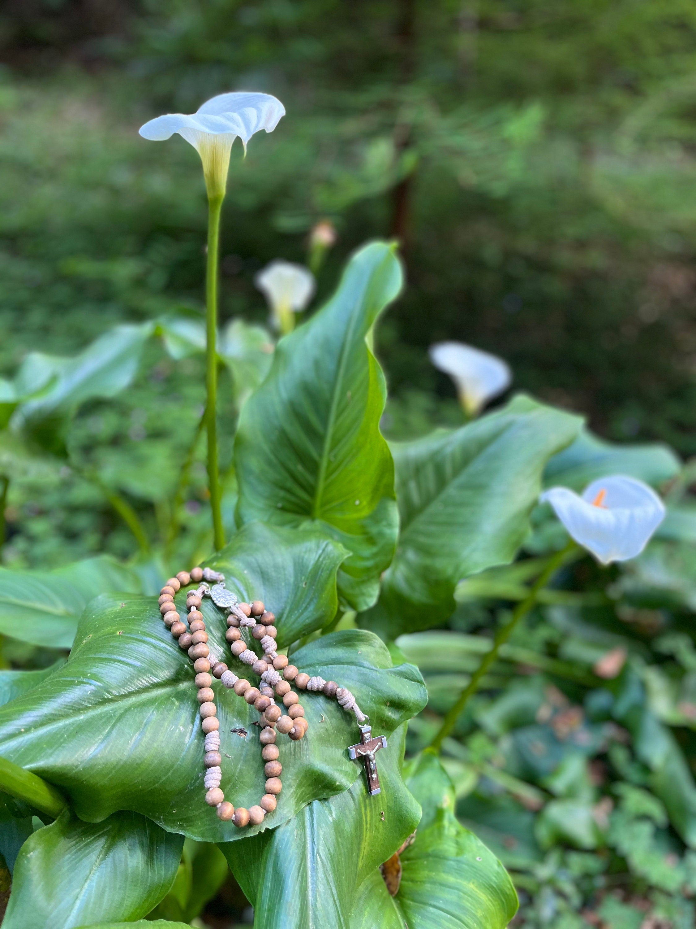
<question>longest dimension the metal crucifix
In centimetres, please.</question>
<answer>3.9</answer>
<question>Planning a pinch grasp on the metal crucifix: how wide is it in centimetres?</question>
<answer>2.1</answer>
<question>Pick the farther one: the green stem near (213, 366) or the rosary.</question>
<answer>green stem</answer>
